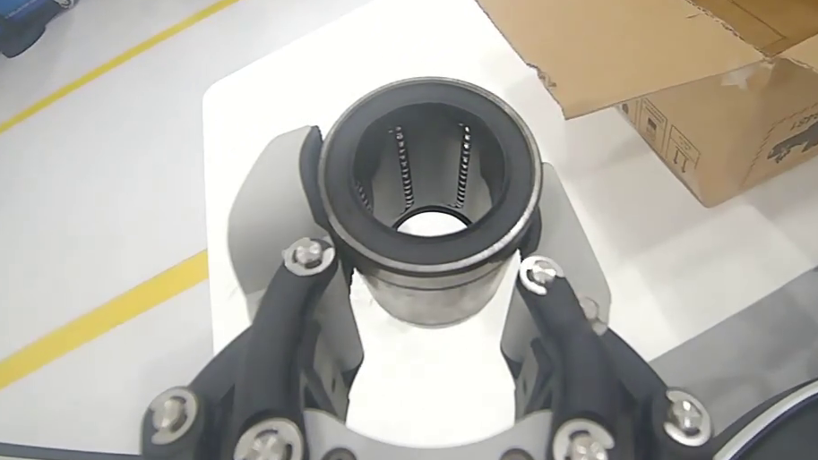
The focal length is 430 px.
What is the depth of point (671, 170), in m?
0.372
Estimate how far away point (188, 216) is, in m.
1.385
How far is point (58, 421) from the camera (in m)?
1.084
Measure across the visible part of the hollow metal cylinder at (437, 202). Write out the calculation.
Actual size ≈ 5.2 cm
Edges: (325, 140), (517, 246)
Size in the image = √((517 - 325)² + (246 - 140)²) = 219 px
